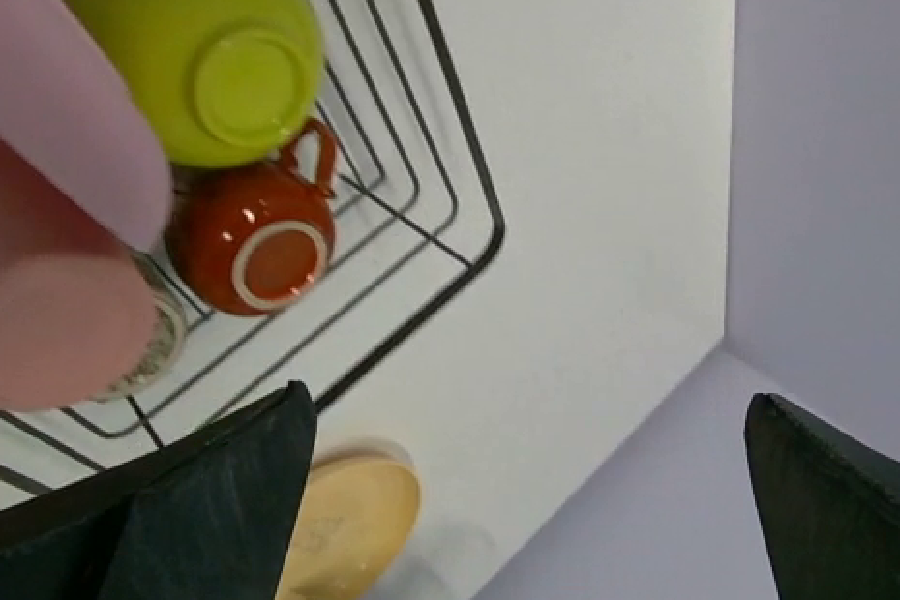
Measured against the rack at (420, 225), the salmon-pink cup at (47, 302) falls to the left in the image.
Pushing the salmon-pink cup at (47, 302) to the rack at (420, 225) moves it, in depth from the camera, farther
